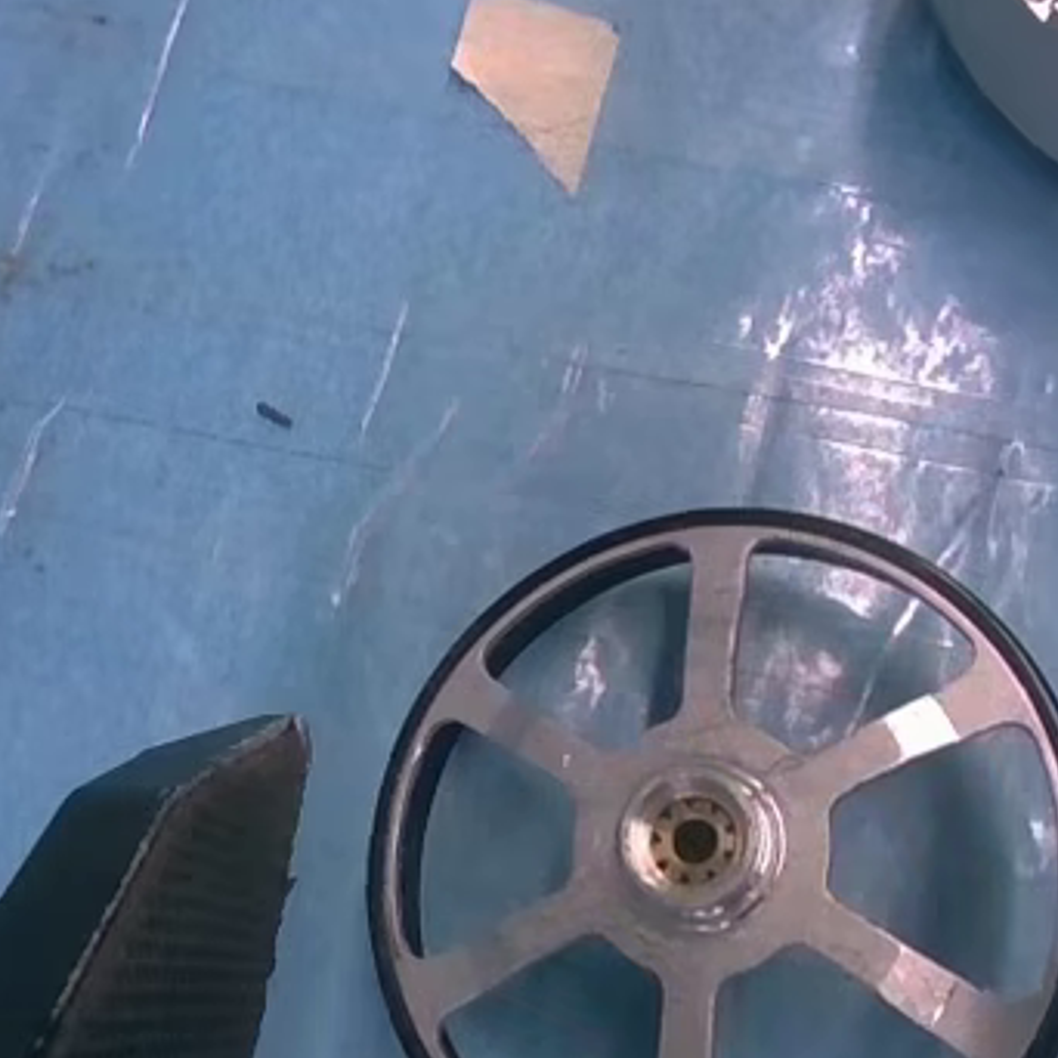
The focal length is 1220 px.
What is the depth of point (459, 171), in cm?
18.1
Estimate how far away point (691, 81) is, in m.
0.181
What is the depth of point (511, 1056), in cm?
15.4
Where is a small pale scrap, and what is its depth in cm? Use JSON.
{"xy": [536, 57], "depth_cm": 18.3}
